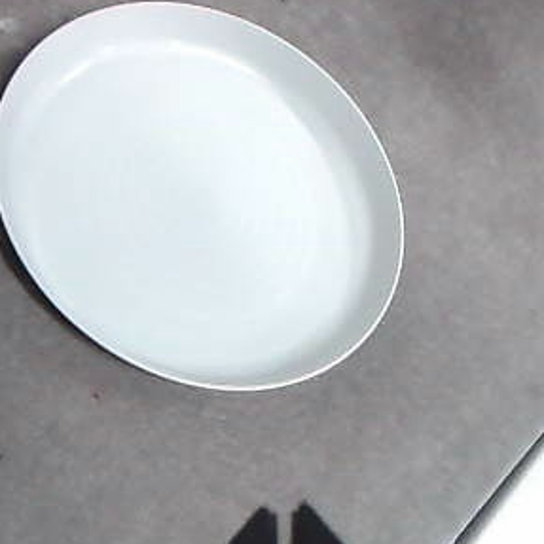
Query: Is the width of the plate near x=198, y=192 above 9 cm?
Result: yes
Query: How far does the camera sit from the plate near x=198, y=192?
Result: Roughly 386 mm from the viewpoint.
